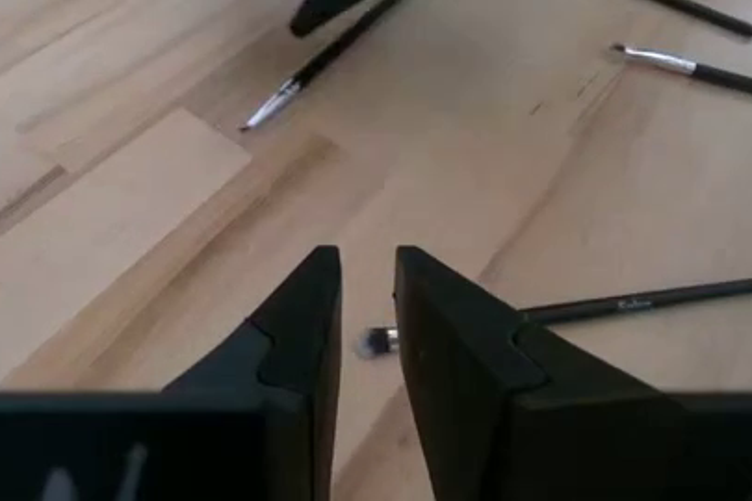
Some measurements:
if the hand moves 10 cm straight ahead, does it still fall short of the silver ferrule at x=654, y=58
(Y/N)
Y
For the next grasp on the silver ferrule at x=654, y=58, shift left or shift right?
Right
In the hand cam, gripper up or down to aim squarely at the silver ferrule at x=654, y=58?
Up
